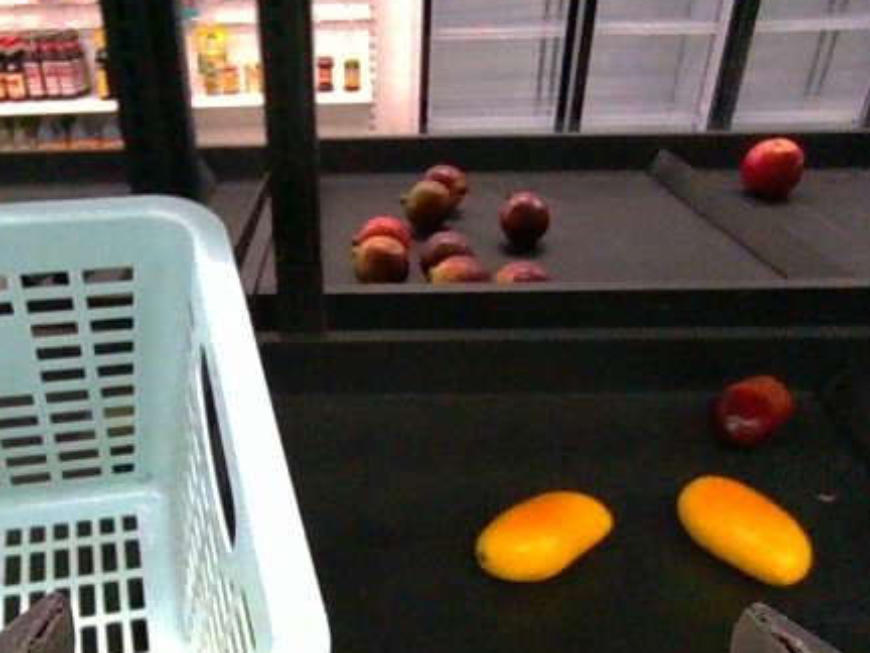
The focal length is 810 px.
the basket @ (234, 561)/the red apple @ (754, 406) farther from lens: red apple
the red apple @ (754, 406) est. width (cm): 7
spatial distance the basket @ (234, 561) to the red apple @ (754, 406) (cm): 66
